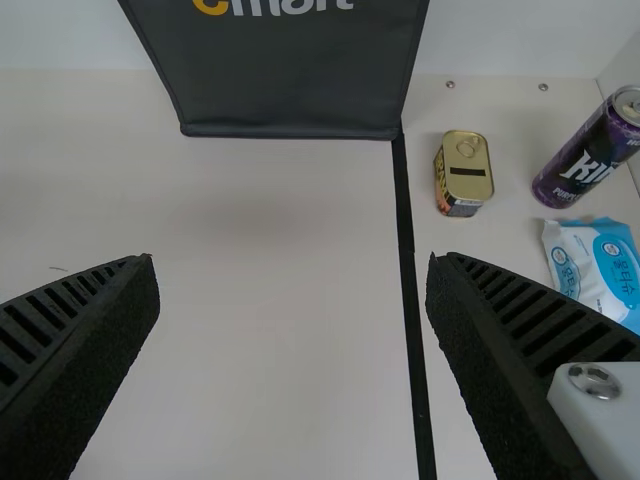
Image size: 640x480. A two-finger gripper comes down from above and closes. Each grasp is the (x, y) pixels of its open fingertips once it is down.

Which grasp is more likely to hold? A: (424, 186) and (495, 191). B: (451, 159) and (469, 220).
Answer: A

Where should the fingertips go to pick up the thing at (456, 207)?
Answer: [[427, 193], [494, 200]]

